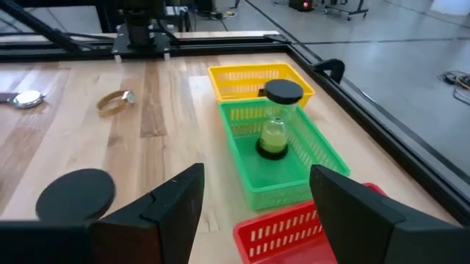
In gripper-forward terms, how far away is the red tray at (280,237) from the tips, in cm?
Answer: 7.9 centimetres
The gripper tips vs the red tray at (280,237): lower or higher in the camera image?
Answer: higher
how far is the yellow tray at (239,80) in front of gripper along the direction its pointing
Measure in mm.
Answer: 348 millimetres
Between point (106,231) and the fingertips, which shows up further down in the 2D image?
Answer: point (106,231)
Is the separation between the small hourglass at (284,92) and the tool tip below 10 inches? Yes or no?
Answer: yes
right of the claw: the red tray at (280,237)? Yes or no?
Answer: yes
